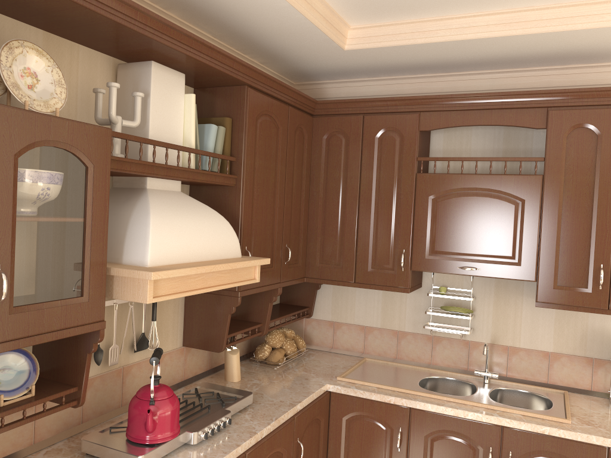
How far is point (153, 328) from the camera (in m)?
2.24
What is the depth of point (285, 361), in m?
3.01
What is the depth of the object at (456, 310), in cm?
288.7
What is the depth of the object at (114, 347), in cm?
206.6
